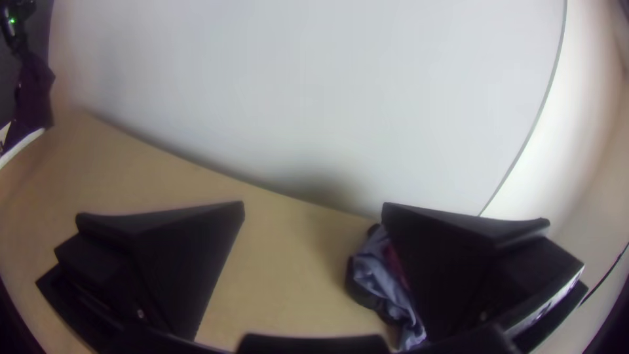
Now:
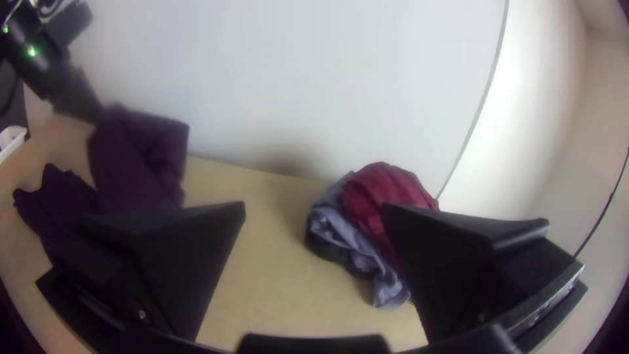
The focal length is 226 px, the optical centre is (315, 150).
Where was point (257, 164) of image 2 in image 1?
[296, 187]
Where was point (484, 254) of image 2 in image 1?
on the gripper
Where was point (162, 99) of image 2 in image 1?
[199, 108]
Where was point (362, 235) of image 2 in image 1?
[401, 289]
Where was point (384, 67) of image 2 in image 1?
[439, 106]
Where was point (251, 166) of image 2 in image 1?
[289, 188]
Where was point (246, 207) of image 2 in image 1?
[288, 245]
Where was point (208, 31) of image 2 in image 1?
[257, 42]
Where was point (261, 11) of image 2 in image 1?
[318, 29]
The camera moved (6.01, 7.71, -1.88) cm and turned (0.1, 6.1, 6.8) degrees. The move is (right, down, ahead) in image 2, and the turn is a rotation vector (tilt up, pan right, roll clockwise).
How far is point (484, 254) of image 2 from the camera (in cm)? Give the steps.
Match in image 1: it moves with the camera, so can't triangulate
Depth by eye: about 4.0 cm
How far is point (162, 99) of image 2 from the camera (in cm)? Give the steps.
Match in image 1: (199, 108)
Lens distortion: too large to triangulate
Depth by eye: about 53.9 cm
